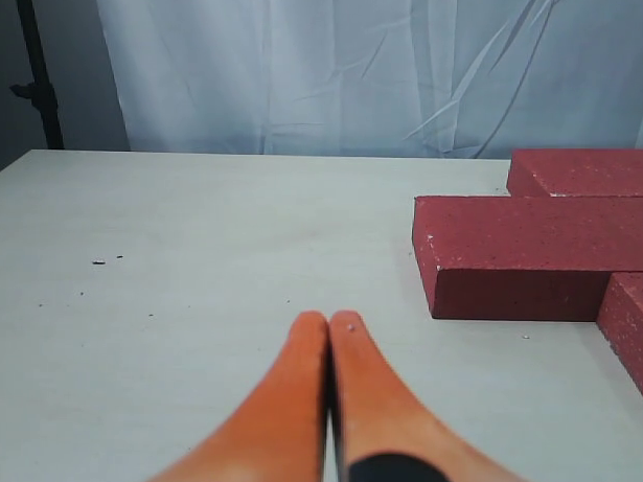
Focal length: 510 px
Which one is more distant from the lens: the surface at <499, 391> or the dark stand @ <37, 83>?
[1] the surface at <499, 391> [2] the dark stand @ <37, 83>
[2] the dark stand @ <37, 83>
If I'm looking through this camera, how far away is the surface at <39, 353>?
[1] 38.2 cm [2] 13.6 cm [3] 22.8 cm [4] 64.1 cm
[1] 38.2 cm
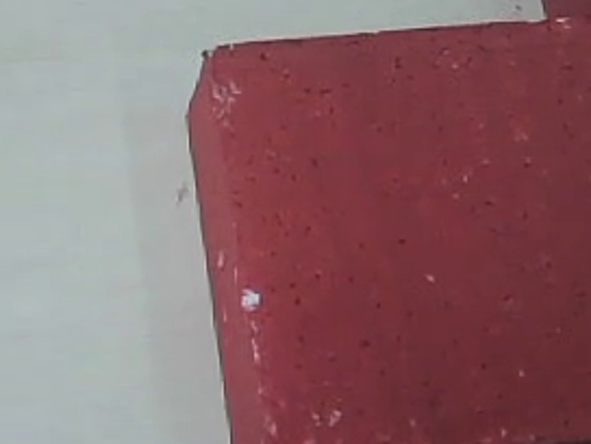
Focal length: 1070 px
If I'm looking through this camera, how far away is the red bricks @ <507, 223>?
[1] 20.0 cm [2] 30.1 cm
[2] 30.1 cm
